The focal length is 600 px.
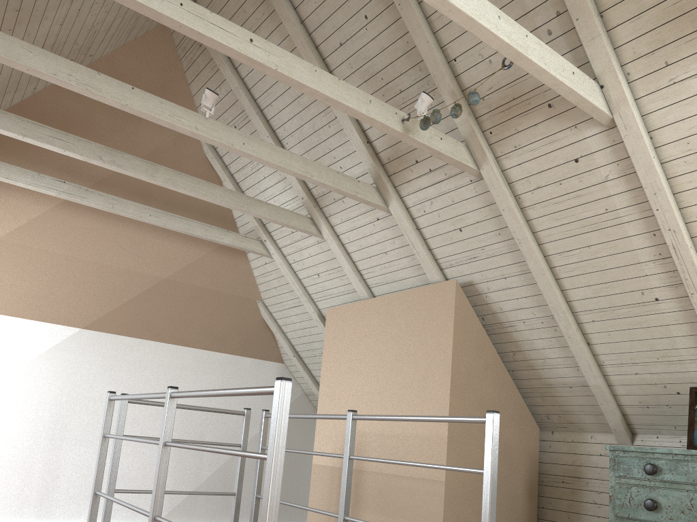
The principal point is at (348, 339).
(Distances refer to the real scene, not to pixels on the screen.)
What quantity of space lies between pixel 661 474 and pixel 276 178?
8.28 feet

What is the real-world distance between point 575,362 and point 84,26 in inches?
111

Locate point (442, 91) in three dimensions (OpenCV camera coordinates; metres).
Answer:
(0.39, -1.01, 2.45)

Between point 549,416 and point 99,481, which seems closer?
point 99,481

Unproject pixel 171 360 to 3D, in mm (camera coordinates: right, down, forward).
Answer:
(-1295, 160, 4371)

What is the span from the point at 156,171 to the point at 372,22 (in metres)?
1.25

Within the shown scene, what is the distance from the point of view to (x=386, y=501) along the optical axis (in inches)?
123

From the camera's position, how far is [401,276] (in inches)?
132

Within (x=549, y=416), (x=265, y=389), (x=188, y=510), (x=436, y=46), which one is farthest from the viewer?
(x=188, y=510)

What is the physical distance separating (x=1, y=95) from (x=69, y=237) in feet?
2.99

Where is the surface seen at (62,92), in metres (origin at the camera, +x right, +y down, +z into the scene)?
(-1.57, -1.35, 3.27)

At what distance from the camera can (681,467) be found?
2.22m

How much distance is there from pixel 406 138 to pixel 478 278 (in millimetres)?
918

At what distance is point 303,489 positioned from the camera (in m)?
4.94

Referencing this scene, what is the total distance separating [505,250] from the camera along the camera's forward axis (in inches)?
110

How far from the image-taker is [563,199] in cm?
244

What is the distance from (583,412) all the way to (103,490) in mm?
3067

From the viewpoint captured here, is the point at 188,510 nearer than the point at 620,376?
No

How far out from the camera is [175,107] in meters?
2.40

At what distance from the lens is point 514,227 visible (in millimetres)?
2628

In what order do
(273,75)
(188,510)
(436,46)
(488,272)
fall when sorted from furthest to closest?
(188,510) → (488,272) → (436,46) → (273,75)

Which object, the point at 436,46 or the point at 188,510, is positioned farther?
the point at 188,510

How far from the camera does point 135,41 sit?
10.8 feet
